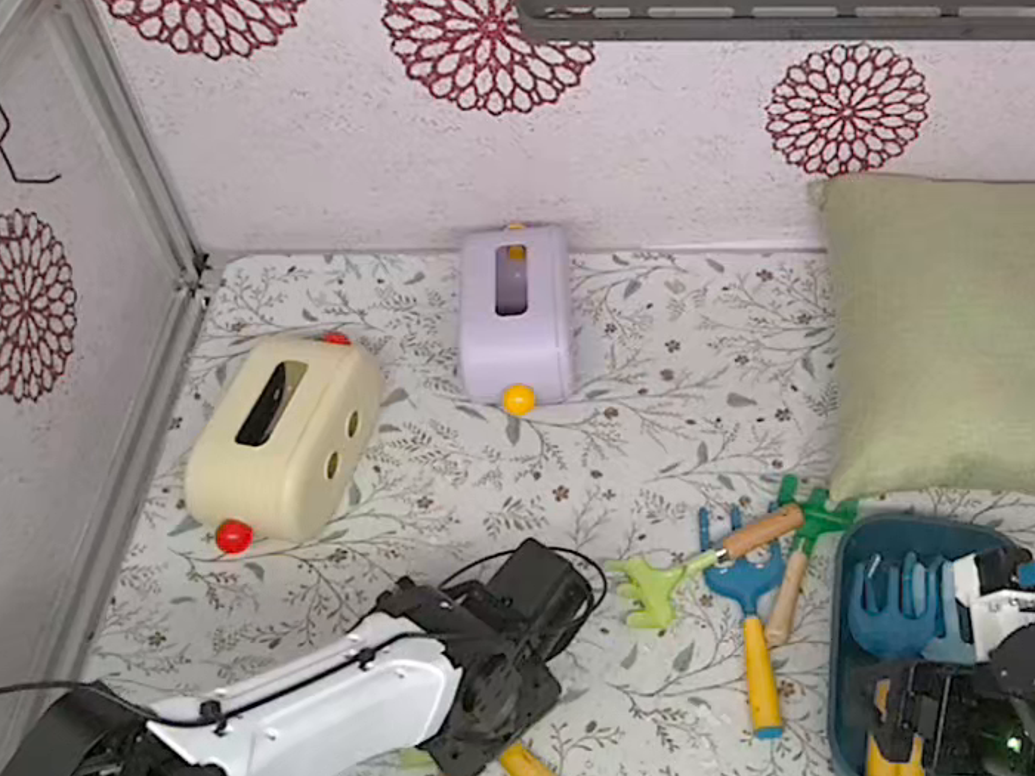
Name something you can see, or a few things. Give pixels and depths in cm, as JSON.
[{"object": "small blue rake yellow handle", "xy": [751, 580], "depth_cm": 98.2}, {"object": "dark green rake wooden handle", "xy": [821, 516], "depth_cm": 101.8}, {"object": "green square pillow", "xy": [1019, 342], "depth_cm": 99.6}, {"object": "cream toy tissue box", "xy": [283, 430], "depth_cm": 97.0}, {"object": "purple toy toaster box", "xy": [516, 331], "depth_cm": 105.0}]
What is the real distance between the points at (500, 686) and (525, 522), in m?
0.361
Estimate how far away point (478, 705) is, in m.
0.648
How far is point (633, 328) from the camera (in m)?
1.180
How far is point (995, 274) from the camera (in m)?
1.045
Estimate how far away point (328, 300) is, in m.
1.208
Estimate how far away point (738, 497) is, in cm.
104.3
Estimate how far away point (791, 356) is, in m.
1.154
